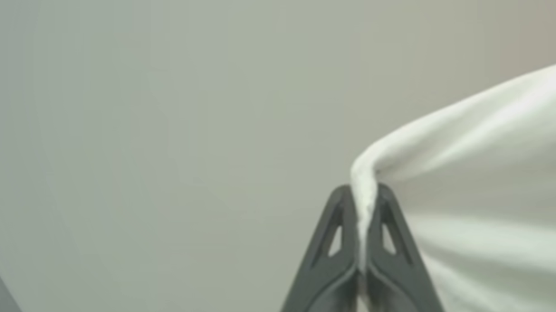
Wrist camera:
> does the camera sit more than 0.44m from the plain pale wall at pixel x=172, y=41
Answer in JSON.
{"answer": false}
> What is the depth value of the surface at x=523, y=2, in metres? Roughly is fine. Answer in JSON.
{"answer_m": 0.25}
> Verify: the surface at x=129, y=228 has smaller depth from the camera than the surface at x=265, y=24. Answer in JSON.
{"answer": false}
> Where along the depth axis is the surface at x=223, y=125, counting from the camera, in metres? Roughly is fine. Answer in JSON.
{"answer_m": 0.28}
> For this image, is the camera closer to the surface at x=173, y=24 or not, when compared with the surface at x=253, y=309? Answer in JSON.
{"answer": true}
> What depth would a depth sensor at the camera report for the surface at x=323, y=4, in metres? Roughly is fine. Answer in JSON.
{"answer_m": 0.26}
